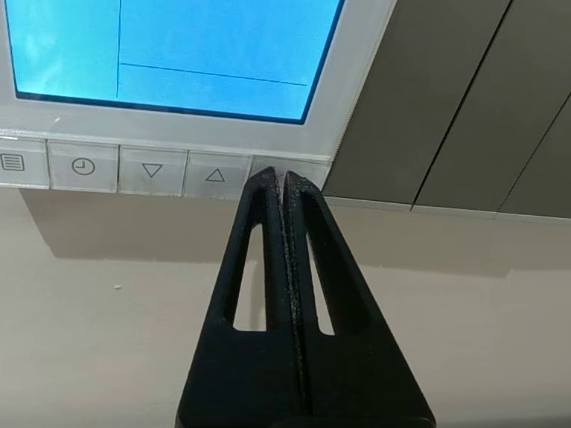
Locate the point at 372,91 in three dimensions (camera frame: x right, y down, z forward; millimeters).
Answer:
(20, -29, 117)

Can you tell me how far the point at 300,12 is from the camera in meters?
0.097

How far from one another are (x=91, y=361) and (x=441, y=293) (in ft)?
0.483

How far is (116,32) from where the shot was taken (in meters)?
0.092

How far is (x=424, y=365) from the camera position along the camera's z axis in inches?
9.64

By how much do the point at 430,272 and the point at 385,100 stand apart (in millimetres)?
96

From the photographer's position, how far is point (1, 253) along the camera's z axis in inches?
5.76

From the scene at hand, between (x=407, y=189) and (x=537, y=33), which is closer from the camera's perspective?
(x=537, y=33)

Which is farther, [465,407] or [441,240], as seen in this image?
[465,407]

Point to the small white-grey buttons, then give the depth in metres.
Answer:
(217, 176), 0.120 metres

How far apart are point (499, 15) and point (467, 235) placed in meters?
0.091

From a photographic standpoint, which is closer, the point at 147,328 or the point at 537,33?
the point at 537,33

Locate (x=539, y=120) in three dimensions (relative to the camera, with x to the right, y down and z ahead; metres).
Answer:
(0.066, -0.025, 0.132)

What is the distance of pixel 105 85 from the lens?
3.89 inches

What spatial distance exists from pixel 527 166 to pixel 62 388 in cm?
19.8

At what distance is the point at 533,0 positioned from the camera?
0.110 meters

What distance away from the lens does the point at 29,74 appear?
9.4 centimetres

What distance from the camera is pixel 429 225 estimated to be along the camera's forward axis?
0.175 meters

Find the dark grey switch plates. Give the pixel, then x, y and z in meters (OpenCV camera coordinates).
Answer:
(508, 62), at (0.053, -0.036, 0.119)
